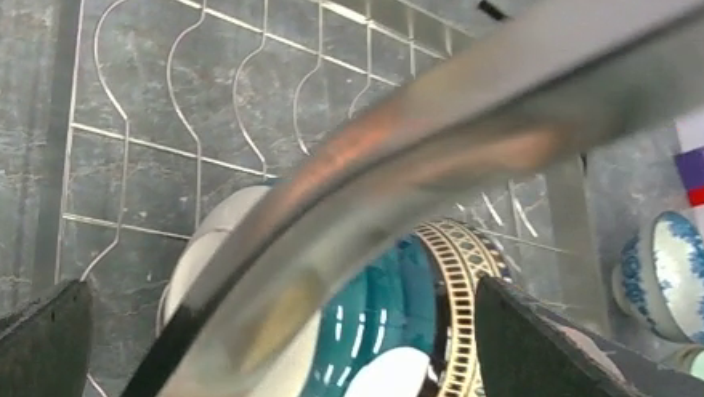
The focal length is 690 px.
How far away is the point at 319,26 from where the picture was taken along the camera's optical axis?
476mm

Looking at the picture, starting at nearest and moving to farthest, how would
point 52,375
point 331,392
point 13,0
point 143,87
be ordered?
point 52,375, point 331,392, point 13,0, point 143,87

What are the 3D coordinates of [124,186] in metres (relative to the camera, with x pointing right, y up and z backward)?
(-0.116, 0.006, -0.343)

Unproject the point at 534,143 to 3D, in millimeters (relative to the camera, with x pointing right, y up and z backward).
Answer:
(21, 6, -82)

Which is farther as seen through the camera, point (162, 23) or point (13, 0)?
point (162, 23)

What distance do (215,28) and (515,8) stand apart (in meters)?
0.351

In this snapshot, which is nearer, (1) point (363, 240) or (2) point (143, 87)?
(1) point (363, 240)

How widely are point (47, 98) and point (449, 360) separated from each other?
0.226m

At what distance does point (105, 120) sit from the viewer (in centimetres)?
34.6

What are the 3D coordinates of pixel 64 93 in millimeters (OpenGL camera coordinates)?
(-140, 51, -326)

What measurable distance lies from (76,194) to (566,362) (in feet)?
0.914

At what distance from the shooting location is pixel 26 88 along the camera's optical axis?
1.057 ft

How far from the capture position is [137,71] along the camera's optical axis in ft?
1.205

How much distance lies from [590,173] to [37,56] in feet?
1.670

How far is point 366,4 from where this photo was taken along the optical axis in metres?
0.507

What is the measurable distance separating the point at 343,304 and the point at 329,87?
0.260 metres

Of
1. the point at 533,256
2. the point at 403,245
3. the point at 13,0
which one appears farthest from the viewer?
the point at 533,256

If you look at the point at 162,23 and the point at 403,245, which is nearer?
the point at 403,245

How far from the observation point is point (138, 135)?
1.172 ft

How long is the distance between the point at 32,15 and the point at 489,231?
0.353 meters

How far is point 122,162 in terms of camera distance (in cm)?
34.6

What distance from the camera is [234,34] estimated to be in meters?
0.422

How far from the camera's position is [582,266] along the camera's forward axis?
0.597 meters
